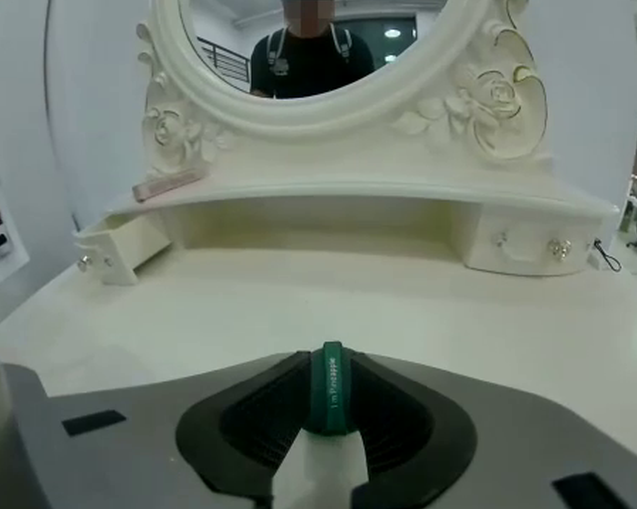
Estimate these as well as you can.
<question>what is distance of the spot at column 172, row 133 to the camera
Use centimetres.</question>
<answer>about 30 cm</answer>
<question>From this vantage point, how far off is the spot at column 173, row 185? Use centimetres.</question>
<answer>about 28 cm</answer>
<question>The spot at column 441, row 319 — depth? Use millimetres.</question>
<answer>about 151 mm</answer>
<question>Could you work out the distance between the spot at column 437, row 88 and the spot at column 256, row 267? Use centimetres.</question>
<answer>about 31 cm</answer>
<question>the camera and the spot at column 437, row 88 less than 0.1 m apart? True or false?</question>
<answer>false</answer>
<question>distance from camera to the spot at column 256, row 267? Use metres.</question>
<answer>about 0.25 m</answer>
